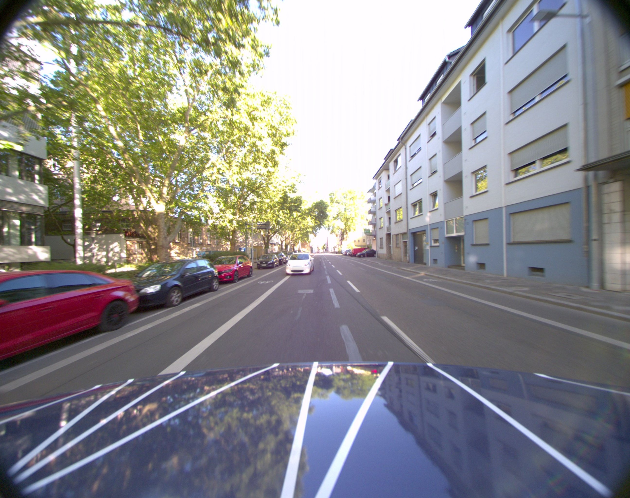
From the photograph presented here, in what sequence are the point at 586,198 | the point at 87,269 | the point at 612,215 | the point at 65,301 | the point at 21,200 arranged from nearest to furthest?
the point at 65,301
the point at 612,215
the point at 586,198
the point at 87,269
the point at 21,200

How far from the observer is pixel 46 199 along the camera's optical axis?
1735 cm

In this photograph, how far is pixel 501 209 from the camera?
1058 centimetres

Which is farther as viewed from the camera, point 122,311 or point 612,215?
point 612,215

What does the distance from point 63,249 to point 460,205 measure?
4152 centimetres

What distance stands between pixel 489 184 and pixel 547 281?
5.35 m

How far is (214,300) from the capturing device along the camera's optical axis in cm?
811

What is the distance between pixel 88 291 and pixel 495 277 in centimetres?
1513

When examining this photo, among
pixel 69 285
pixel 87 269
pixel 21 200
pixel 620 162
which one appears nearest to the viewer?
pixel 69 285

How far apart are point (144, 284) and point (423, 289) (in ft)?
33.2

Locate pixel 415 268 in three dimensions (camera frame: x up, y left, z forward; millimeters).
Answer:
(-1356, -7925, 17578)

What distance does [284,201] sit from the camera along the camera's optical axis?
22436mm

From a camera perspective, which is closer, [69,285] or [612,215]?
[69,285]

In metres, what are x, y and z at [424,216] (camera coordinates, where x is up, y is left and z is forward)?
(2.89, -9.11, 18.54)

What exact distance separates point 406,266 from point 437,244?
3.98m

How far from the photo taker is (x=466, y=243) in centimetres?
1328

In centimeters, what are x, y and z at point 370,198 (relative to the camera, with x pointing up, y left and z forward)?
(1288, -1329, 5408)

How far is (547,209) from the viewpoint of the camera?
8.48m

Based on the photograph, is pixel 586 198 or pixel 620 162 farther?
pixel 586 198

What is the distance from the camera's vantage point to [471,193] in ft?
41.6

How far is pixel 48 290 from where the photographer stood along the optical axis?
3.84 metres

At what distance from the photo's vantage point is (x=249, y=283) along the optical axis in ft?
40.3

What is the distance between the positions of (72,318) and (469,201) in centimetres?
1654
